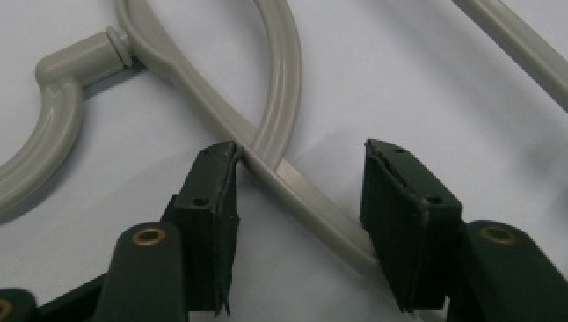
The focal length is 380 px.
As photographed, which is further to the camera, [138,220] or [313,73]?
[313,73]

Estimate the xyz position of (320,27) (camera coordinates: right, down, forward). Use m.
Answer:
(0.013, -0.048, 0.137)

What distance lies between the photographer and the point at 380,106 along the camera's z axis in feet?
0.416

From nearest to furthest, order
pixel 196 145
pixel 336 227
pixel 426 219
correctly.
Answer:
1. pixel 426 219
2. pixel 336 227
3. pixel 196 145

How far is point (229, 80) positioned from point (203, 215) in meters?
0.068

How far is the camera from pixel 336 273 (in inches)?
4.10

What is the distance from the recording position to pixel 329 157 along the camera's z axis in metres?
0.118

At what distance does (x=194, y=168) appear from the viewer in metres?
0.082

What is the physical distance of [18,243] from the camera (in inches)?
3.86

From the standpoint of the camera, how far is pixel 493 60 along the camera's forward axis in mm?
140

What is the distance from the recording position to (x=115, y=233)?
4.02 inches

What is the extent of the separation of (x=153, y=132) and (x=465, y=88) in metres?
0.105

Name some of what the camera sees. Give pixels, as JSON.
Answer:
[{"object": "grey hanger", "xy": [276, 99]}]

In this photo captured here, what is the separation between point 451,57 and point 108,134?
0.391 ft

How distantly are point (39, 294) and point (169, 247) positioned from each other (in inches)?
2.18

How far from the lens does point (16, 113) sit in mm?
112

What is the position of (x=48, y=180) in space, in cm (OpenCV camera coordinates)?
(-6.8, 0.6, 10.5)

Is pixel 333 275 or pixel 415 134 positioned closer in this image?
pixel 333 275
